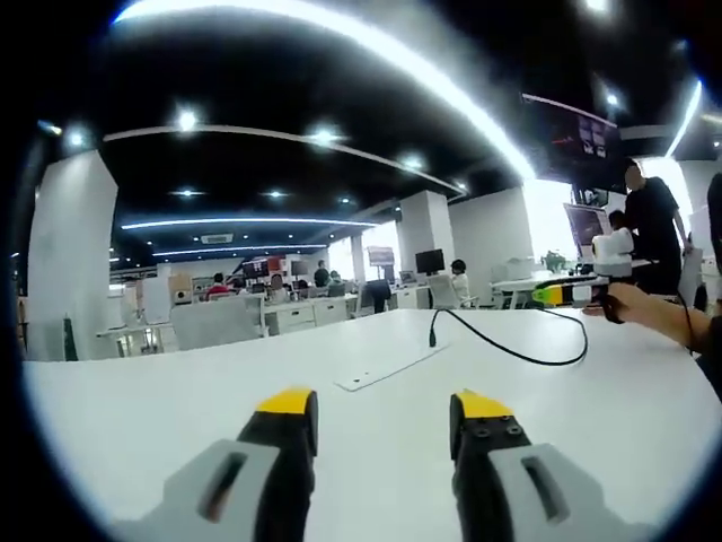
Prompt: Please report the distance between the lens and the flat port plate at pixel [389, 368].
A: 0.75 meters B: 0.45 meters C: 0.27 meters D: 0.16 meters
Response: B

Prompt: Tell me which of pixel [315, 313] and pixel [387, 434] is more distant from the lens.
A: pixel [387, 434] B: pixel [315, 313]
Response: B

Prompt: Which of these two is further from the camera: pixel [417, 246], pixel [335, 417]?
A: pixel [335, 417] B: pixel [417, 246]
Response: B

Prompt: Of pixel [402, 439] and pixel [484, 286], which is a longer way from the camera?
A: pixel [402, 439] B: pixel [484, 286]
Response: B

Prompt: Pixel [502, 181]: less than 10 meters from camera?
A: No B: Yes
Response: B

